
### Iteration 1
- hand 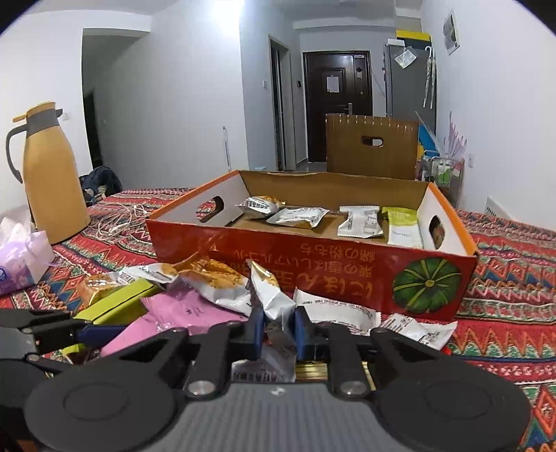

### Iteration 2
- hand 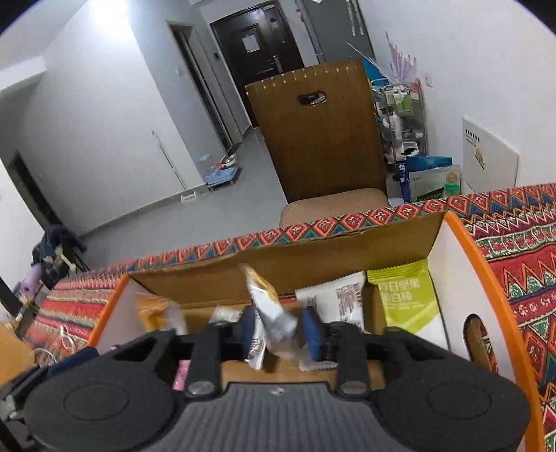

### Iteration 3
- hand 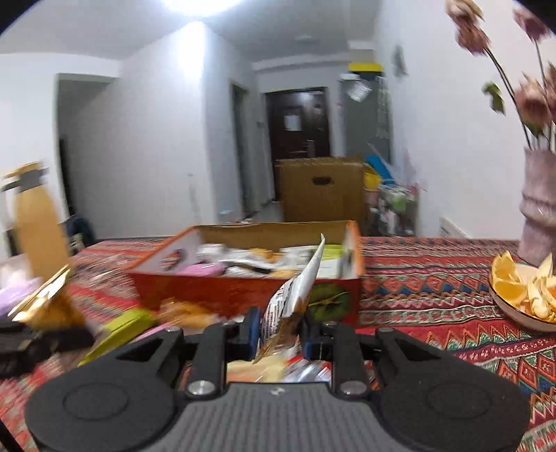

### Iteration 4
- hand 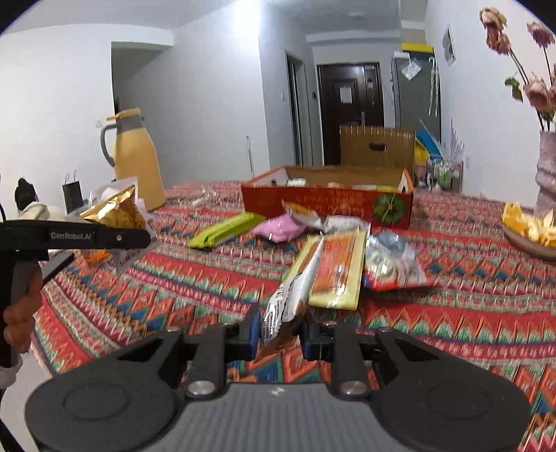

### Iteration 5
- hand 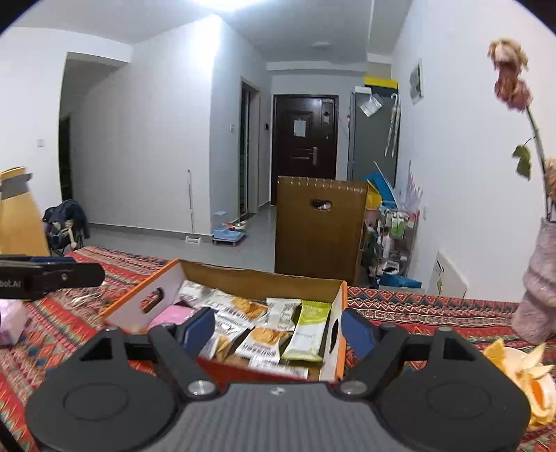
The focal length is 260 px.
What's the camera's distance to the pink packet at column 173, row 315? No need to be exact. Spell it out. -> Forty centimetres
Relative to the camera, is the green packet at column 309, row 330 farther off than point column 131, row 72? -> No
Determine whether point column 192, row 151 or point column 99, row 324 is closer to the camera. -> Point column 99, row 324
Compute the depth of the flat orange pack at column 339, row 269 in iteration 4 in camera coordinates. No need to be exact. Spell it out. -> Twenty-eight centimetres
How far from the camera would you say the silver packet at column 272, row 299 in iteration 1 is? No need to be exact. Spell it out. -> Fourteen centimetres
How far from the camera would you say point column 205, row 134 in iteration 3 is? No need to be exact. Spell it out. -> Two hundred fifty-two centimetres
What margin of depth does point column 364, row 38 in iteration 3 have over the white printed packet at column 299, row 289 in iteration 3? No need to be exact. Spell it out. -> Two hundred thirty-two centimetres
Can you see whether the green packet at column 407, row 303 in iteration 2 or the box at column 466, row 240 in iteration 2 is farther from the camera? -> The green packet
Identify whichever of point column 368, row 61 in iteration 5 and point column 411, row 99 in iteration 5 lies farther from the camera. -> Point column 368, row 61 in iteration 5
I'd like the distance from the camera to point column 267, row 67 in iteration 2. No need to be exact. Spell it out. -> Three hundred forty-two centimetres
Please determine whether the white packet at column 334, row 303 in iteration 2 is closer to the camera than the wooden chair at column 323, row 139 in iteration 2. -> Yes
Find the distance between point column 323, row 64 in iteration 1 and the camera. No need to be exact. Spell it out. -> Three hundred fifty-nine centimetres
